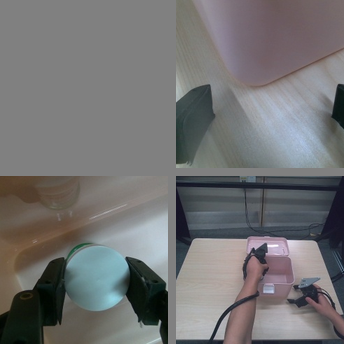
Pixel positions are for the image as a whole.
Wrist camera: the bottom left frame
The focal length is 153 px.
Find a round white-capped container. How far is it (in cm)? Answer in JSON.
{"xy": [95, 277], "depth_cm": 9.1}
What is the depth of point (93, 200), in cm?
14.2
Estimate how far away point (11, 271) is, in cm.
14.4
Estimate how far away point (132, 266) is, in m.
0.091
